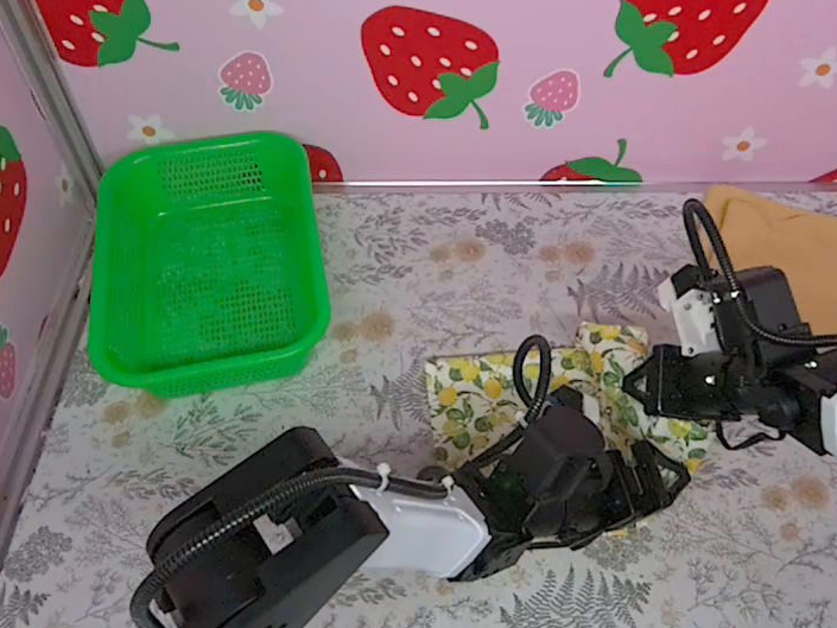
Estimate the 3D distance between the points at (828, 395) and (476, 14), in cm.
64.2
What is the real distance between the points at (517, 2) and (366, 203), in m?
0.356
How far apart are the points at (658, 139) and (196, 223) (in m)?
0.655
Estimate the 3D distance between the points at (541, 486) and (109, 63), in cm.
78.2
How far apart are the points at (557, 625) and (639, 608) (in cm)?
8.5
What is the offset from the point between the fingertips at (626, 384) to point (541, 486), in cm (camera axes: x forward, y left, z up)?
-16.9, 10.2, -6.5
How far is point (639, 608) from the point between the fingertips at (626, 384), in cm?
22.4
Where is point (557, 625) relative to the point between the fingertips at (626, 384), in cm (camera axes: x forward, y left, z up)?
-4.7, 7.7, -23.3
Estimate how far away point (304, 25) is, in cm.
108.8
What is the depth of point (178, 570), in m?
0.502
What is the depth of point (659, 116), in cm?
118.1
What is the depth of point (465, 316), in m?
1.104
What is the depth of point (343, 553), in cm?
50.5
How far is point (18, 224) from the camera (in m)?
1.073
